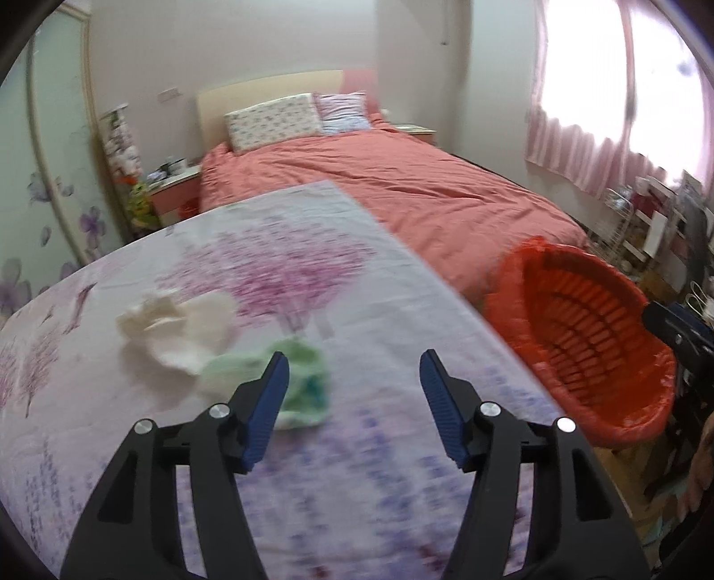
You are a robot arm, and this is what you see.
The range from the camera to the spot at (478, 122) is 229.4cm.
The range from the camera to the spot at (267, 283) is 24.1cm.
Comparing how far the spot at (509, 262) and the spot at (536, 396) are from the camera, the nearer is the spot at (536, 396).
Relative to the camera, the spot at (374, 347) sits at a depth of 18.9cm.
The difference in camera distance, the spot at (364, 379) minus the spot at (538, 435), is 10.6cm.
The segment joining the spot at (364, 379) and the spot at (478, 122) has a length of 307.1cm.
